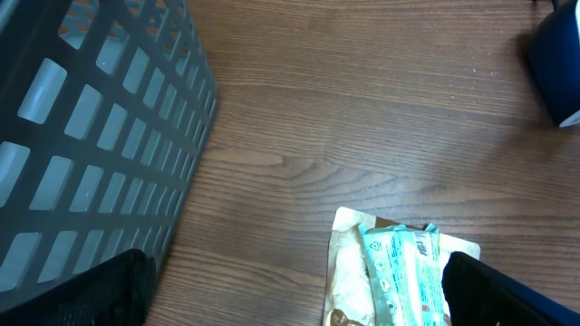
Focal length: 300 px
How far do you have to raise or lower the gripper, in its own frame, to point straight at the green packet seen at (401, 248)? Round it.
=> 13 centimetres down
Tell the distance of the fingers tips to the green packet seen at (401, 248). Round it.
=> 22 centimetres
